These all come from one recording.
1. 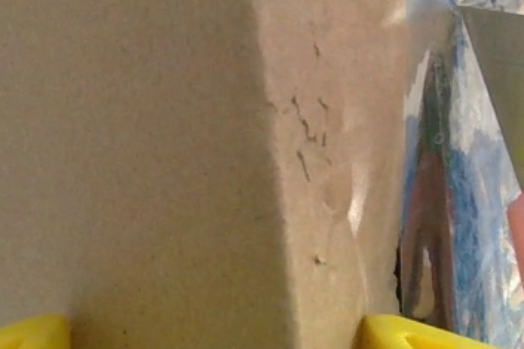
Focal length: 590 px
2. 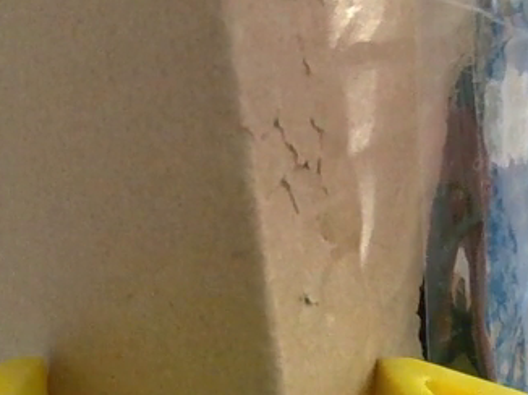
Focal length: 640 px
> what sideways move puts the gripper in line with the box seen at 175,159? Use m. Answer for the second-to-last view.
left 0.005
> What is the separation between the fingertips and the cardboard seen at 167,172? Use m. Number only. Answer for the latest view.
0.042
